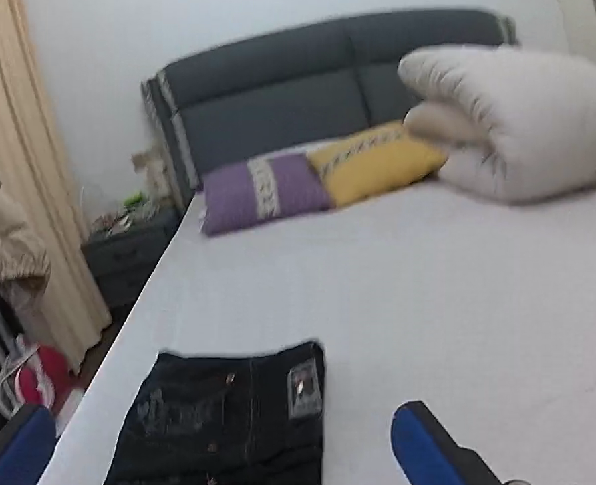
Q: quick check: pixel (192, 425) or pixel (49, 323) closer to cam? Return JSON.
A: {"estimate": "pixel (192, 425)"}
Q: quick check: pixel (240, 174) or pixel (298, 95) closer to cam? Return JSON.
A: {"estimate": "pixel (240, 174)"}
Q: quick check: pixel (192, 366) or pixel (47, 300) closer to cam? Return JSON.
A: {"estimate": "pixel (192, 366)"}
